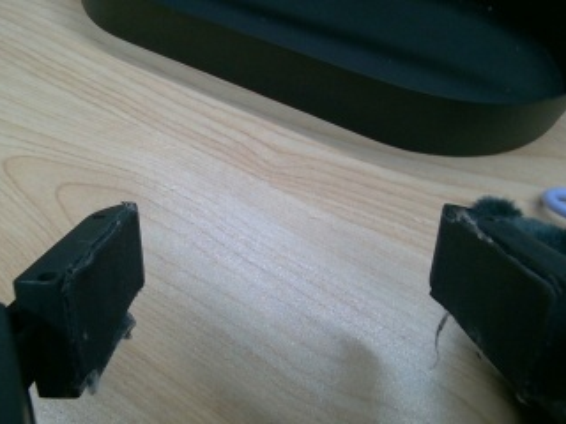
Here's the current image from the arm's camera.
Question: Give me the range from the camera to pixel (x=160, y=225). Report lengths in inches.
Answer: 5.5

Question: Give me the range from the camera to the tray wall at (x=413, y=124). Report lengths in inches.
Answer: 6.5

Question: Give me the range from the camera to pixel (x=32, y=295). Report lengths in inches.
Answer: 2.4

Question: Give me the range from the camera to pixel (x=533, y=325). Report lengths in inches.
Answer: 2.8

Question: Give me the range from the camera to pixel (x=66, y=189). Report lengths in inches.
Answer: 5.8

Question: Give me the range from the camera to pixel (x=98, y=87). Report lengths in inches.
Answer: 7.2

